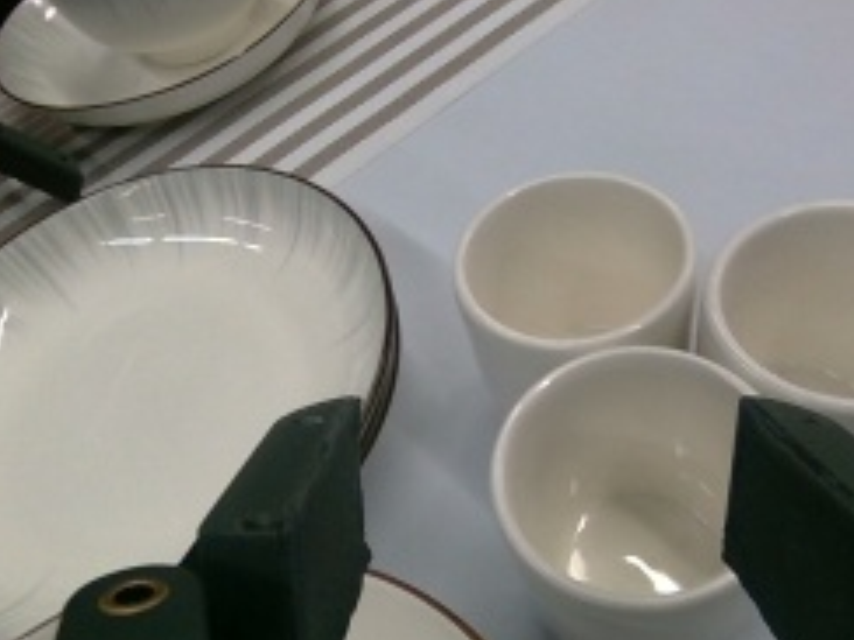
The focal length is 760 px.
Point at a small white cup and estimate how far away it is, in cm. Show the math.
Pixel: (173, 26)
Edge pixels: (75, 27), (243, 27)
Apparent size = 243 - 75 = 168 px
Physical size ≈ 7.6 cm
Distance from the camera = focal length · physical size / apparent size = 760 · 7.6 / 168 = 34.4 cm
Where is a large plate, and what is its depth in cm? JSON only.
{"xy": [180, 313], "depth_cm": 28.5}
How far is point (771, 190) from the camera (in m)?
0.286
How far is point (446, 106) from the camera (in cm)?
34.8
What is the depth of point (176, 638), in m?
0.062
